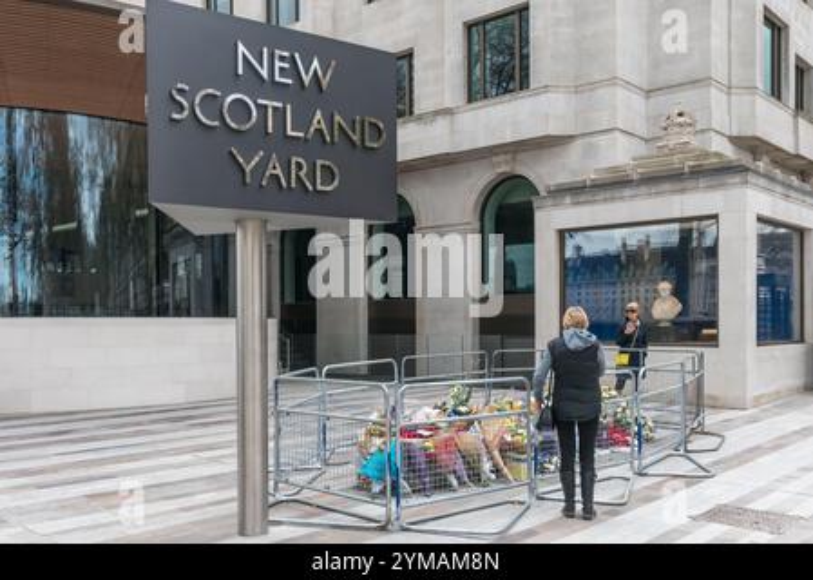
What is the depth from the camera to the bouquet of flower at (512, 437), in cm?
820.3
